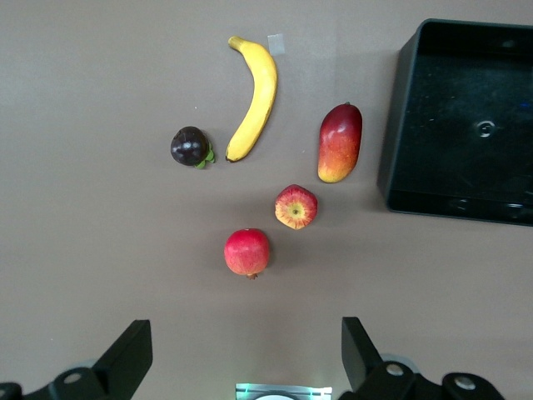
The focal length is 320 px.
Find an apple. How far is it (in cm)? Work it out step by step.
Position in the image: (296, 207)
Endpoints: (279, 196), (313, 219)
Apparent size = √((313 - 279)² + (219 - 196)²) = 41 px
Physical size ≈ 6.5 cm
Depth = focal length × physical size / apparent size = 320 × 6.5 / 41 = 50.7 cm
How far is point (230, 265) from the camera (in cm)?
53.9
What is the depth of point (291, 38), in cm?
49.6
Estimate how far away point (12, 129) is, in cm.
56.9
